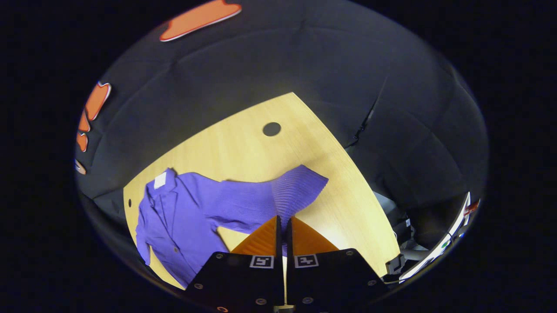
In three-dimensional space, how far apart are pixel x=204, y=182 and pixel x=191, y=233?
Around 17.5cm

How far does the camera sit from pixel x=211, y=211?
Around 30.4cm

distance from camera to pixel x=352, y=137?
Around 81.4cm

